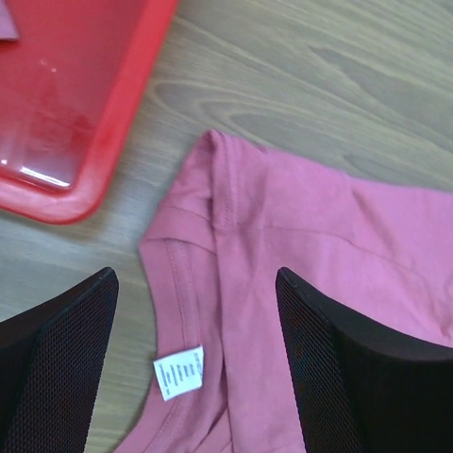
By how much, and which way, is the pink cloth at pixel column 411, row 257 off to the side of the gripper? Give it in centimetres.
right by 16.7 centimetres

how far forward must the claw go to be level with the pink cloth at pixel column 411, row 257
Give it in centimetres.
around 9.0 centimetres

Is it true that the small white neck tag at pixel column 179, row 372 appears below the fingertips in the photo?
yes

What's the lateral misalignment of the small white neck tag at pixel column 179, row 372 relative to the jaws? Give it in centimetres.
left by 1.3 centimetres

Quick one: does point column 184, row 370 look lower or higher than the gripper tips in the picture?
lower

